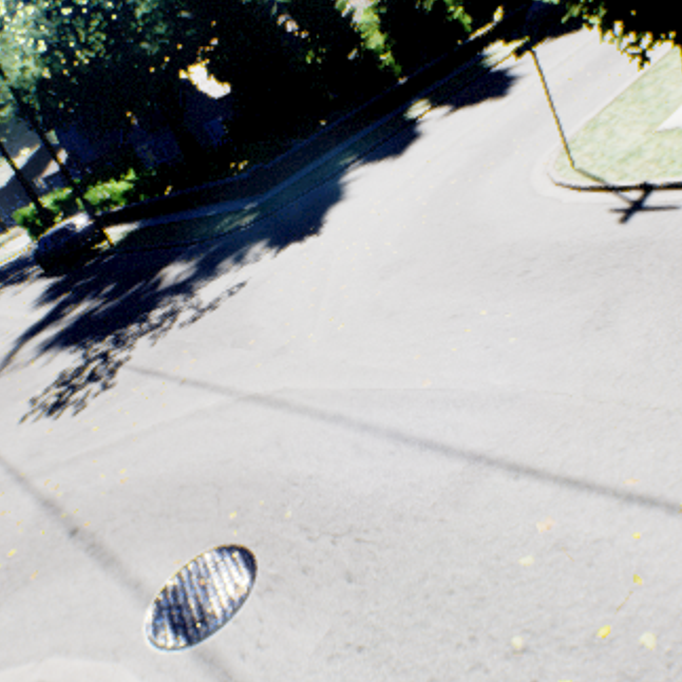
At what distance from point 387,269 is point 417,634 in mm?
7287

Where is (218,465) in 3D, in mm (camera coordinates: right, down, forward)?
(-1483, 1481, 8376)

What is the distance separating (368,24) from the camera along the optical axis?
30240mm

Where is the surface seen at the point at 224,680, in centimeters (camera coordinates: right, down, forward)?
(-90, 263, 550)

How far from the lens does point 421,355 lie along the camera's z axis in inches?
330

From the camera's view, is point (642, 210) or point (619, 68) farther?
point (619, 68)

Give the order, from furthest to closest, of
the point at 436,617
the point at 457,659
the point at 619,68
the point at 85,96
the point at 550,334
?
1. the point at 85,96
2. the point at 619,68
3. the point at 550,334
4. the point at 436,617
5. the point at 457,659

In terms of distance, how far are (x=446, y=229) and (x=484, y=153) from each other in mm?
4177

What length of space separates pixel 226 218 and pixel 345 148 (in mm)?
4897

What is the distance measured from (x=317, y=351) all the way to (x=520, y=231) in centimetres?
362

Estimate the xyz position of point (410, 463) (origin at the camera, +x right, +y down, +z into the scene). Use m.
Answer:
(0.68, 1.17, 6.70)

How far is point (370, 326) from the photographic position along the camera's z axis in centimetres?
981

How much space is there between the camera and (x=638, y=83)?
1385cm

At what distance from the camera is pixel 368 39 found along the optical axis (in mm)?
26663

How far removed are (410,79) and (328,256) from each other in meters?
16.1

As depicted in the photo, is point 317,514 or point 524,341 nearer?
point 317,514

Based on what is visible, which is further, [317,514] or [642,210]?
[642,210]

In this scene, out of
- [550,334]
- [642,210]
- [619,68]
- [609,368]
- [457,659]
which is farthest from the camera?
[619,68]

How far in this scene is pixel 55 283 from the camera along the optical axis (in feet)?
88.1

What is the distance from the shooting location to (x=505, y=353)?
24.8 ft

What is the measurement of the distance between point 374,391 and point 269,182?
16.3m

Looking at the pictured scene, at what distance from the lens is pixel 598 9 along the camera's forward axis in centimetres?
892

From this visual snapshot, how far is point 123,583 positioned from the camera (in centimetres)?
720
